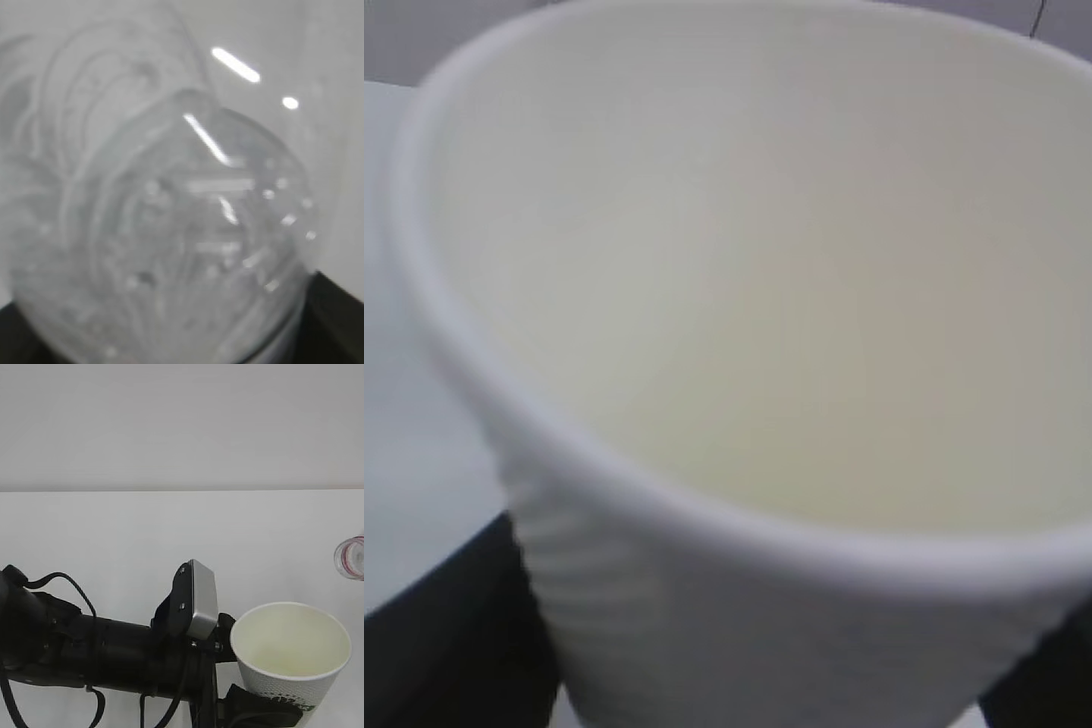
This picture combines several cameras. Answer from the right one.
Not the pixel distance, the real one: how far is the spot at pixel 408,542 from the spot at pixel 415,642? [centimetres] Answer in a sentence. The actual distance between the spot at pixel 408,542 and the spot at pixel 415,642 is close to 16.4 centimetres.
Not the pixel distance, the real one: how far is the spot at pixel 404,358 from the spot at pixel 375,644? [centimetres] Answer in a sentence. The actual distance between the spot at pixel 404,358 and the spot at pixel 375,644 is close to 22.8 centimetres.
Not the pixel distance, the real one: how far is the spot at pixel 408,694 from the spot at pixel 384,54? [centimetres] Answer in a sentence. The actual distance between the spot at pixel 408,694 and the spot at pixel 384,54 is close to 62.2 centimetres.
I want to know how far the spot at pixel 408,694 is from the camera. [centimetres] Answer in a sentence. From the viewpoint of this photo, the spot at pixel 408,694 is 6.4 centimetres away.
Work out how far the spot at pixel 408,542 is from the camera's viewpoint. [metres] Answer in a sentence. The distance between the lens and the spot at pixel 408,542 is 0.218 metres.
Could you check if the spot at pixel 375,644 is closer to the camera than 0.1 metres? yes
